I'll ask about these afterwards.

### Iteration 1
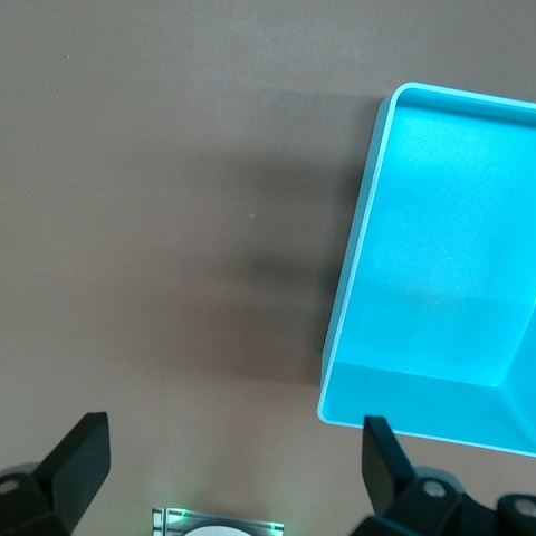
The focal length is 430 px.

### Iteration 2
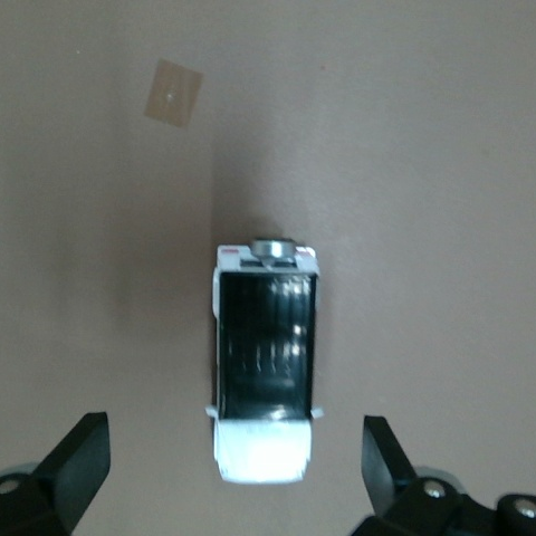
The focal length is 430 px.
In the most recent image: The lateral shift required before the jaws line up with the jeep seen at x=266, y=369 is 0.4 inches right.
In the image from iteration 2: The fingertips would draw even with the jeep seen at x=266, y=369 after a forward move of 1.2 inches.
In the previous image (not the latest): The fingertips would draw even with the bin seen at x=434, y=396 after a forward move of 12.2 inches.
